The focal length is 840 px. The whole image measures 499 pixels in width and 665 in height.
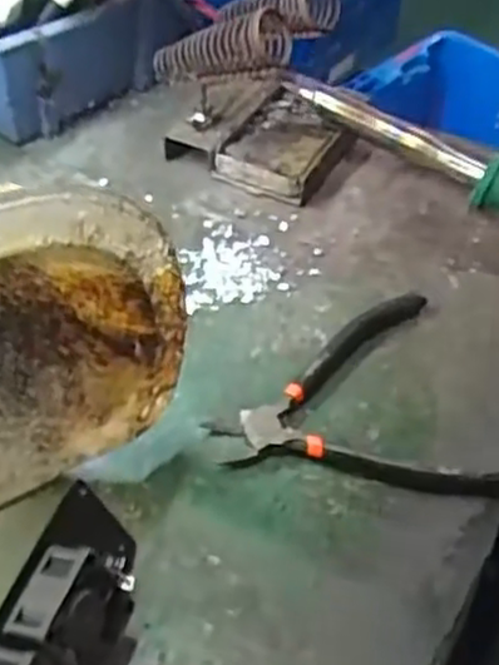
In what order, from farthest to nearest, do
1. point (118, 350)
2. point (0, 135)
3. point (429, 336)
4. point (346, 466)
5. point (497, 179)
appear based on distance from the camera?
point (0, 135) → point (497, 179) → point (429, 336) → point (346, 466) → point (118, 350)

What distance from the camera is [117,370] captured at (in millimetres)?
373

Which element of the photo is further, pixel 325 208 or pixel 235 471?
pixel 325 208

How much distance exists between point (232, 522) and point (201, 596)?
39 mm

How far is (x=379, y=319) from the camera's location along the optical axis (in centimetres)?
46.6

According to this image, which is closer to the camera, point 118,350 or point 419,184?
point 118,350

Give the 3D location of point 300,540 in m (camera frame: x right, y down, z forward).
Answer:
(0.023, 0.095, 0.379)

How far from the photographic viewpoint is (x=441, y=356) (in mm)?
464

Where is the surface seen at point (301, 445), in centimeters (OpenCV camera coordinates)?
(2.5, 5.5, 40.5)

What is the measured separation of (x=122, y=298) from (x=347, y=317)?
177 millimetres

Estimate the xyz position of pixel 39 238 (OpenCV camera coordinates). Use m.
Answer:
(-0.066, -0.029, 0.262)

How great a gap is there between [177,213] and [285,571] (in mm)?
257

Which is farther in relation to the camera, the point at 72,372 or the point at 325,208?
the point at 325,208

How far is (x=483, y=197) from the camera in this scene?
1.759ft

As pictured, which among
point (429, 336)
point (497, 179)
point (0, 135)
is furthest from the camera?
point (0, 135)

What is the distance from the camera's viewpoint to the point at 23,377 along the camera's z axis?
15.18 inches

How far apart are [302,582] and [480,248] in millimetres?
258

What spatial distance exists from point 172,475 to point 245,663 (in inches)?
3.79

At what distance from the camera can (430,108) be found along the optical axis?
1.084 meters

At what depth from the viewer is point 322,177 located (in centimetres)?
58.1

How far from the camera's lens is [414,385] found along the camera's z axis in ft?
1.465

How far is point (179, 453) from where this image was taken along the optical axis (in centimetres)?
40.4

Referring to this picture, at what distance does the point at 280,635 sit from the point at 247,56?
1.092ft
